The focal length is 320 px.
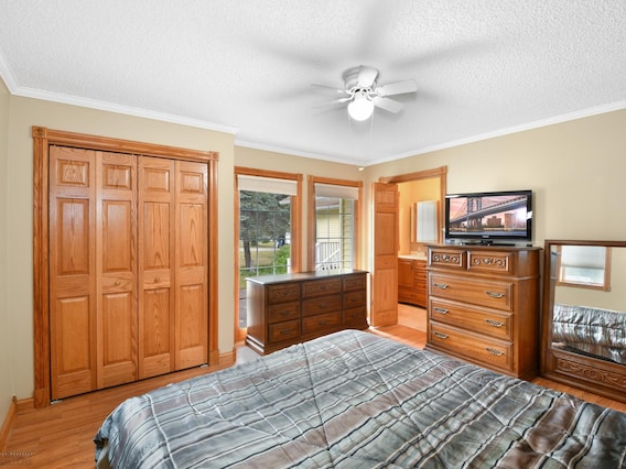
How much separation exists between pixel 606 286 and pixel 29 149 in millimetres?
5032

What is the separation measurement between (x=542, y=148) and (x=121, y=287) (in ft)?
14.1

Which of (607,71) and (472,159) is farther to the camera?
(472,159)

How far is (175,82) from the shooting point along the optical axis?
2.46 m

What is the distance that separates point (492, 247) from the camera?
3162 mm

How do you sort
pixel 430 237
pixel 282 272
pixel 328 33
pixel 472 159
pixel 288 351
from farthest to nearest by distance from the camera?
1. pixel 430 237
2. pixel 282 272
3. pixel 472 159
4. pixel 288 351
5. pixel 328 33

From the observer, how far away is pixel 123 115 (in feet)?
9.84

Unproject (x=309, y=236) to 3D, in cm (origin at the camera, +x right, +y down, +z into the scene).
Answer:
(-5, 2, 472)

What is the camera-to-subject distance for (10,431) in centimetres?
236

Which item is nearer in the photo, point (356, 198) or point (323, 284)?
point (323, 284)

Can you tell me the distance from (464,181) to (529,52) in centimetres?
207

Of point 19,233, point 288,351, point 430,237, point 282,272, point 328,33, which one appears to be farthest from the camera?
point 430,237

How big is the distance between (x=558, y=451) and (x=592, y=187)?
2.72 meters

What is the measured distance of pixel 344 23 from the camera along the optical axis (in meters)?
1.71

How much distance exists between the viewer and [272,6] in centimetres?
160

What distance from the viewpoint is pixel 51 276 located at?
2747mm

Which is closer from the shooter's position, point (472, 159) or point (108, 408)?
point (108, 408)

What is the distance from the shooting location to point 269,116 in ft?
10.4

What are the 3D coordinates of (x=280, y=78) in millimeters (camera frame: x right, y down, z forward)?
(-234, -1139, 2378)

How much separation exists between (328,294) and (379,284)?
1.00 meters

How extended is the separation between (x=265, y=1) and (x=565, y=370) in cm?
383

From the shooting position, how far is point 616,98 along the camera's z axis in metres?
2.64

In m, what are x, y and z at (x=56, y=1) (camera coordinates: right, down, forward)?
(-1.25, -1.14, 1.61)
